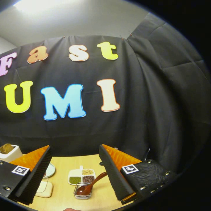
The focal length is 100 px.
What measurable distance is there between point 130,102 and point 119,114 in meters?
0.15

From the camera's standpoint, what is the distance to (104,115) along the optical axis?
2.574 feet

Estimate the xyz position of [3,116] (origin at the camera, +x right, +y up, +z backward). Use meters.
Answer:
(-0.895, -0.115, -0.466)

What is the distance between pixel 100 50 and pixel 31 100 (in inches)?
34.78

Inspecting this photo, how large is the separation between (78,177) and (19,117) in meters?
0.71

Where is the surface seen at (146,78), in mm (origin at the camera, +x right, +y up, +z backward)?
(413, 273, -809)

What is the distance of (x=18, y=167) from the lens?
39 mm

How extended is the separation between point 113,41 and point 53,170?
1530 millimetres

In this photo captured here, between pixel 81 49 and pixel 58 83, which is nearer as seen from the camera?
pixel 58 83

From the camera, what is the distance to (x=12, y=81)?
0.51m

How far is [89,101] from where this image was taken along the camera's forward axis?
2.483ft

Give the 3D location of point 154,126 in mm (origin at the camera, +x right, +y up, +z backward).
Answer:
(430, -186, -704)

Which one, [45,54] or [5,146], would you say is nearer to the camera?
[5,146]

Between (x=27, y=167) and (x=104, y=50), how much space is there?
1.10 meters

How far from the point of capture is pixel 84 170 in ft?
1.40

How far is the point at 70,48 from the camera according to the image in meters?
0.75

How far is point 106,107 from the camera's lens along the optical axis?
0.80m

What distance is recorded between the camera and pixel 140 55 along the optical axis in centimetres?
86.8

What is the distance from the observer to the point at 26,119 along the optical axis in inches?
22.45

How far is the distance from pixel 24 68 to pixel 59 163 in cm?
97.8
